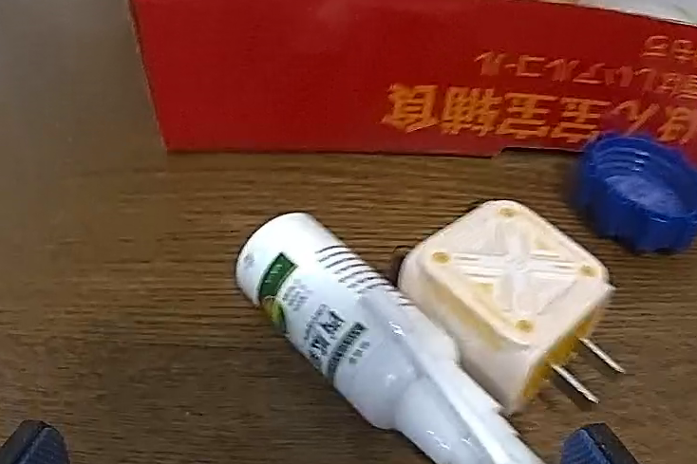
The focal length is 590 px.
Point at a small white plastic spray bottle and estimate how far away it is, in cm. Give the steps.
Position in the image: (340, 314)
Edges: (355, 408), (431, 322)
Span in pixels = sqrt((431 - 355)^2 + (408 - 322)^2) = 115 px
True span ≈ 2.6 cm
Depth = focal length * true span / span in pixels = 590 * 2.6 / 115 = 13.3 cm
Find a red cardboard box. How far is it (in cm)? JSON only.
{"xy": [466, 45], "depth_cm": 17.9}
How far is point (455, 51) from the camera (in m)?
0.181
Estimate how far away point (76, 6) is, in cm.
34.8
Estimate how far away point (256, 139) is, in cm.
21.5
